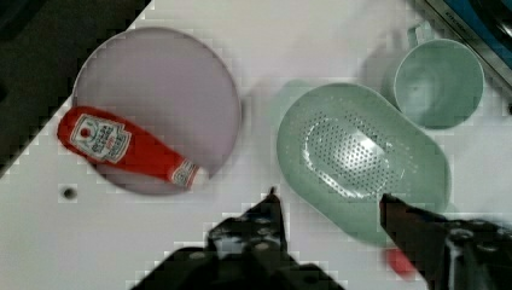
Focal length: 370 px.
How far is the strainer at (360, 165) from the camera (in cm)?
50.2
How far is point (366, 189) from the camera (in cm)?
53.0
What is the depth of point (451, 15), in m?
0.554
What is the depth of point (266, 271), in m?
0.093
